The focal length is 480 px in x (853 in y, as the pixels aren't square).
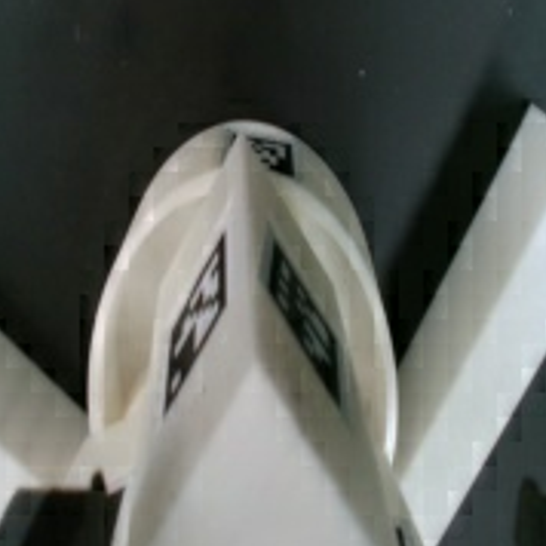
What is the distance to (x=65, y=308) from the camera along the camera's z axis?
184 mm

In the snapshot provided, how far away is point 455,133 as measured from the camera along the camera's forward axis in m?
0.169

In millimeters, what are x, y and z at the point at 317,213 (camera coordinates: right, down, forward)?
(13, -10, 144)

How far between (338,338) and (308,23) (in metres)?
0.073

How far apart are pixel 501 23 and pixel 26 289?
0.580 feet

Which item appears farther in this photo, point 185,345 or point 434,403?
point 434,403

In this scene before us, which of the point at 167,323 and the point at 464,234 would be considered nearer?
the point at 167,323

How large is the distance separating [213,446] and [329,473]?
0.018 m

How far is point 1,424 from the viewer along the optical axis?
0.171 metres

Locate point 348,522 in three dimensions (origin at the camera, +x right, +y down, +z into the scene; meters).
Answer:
(0.012, 0.022, 0.075)

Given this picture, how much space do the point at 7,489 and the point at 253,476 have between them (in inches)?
5.20

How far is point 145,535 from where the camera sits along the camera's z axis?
0.081 meters

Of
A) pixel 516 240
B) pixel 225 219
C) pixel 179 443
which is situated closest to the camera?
pixel 179 443

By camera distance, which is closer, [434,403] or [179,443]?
[179,443]

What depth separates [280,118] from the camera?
6.63 inches

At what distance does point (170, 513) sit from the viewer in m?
0.077

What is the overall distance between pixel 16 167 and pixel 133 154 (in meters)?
0.041

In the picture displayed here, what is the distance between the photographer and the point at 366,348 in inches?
6.53

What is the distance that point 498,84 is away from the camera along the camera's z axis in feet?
0.544

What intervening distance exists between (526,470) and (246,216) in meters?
0.158

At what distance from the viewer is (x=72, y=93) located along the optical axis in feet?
0.545

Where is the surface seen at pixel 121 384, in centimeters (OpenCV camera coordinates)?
(-5.2, 2.1, 16.6)

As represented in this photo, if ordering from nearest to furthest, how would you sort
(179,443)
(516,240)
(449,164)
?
(179,443)
(516,240)
(449,164)
